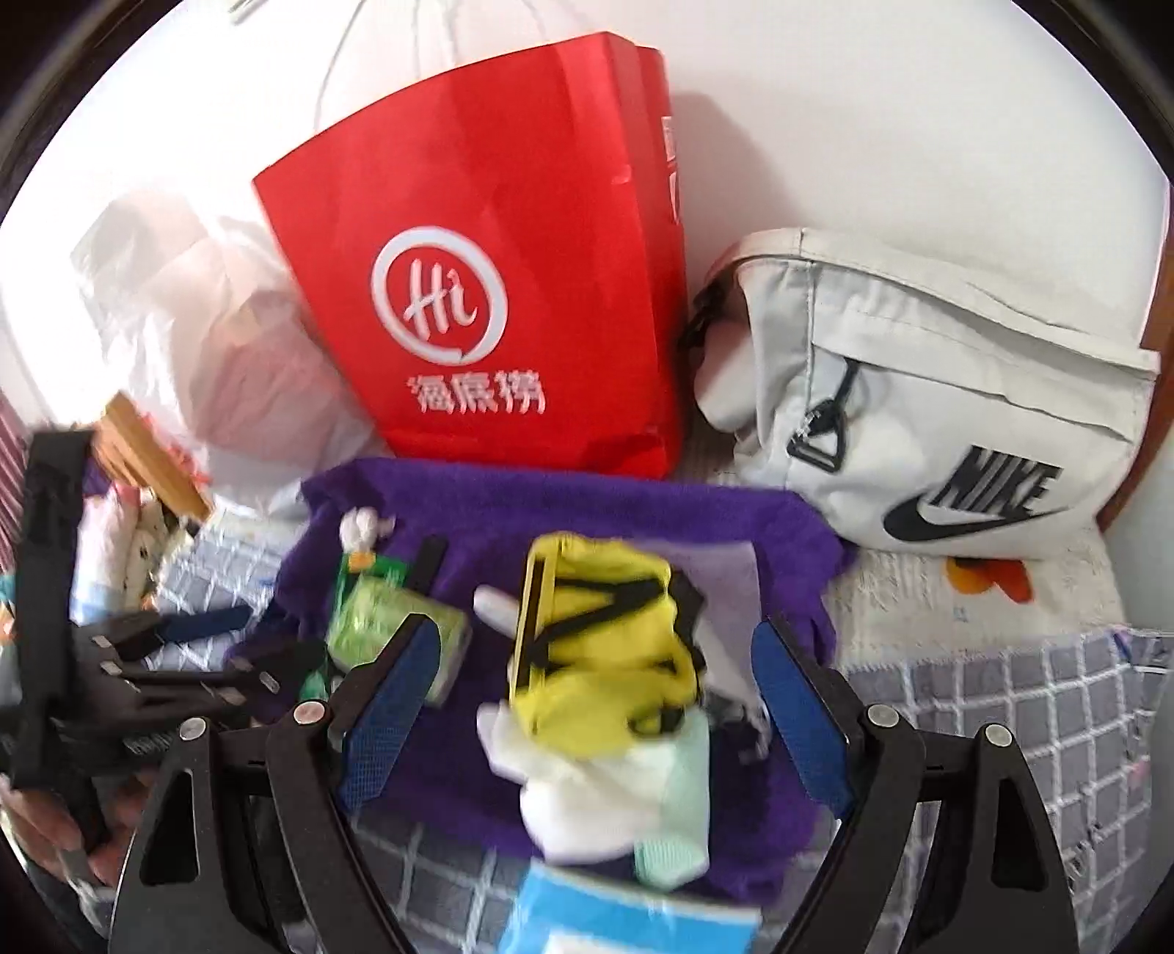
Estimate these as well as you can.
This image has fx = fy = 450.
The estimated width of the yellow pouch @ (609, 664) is 7.6 centimeters.
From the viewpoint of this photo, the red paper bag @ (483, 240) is 18.3 centimeters away.
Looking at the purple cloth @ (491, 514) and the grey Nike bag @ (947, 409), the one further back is the purple cloth.
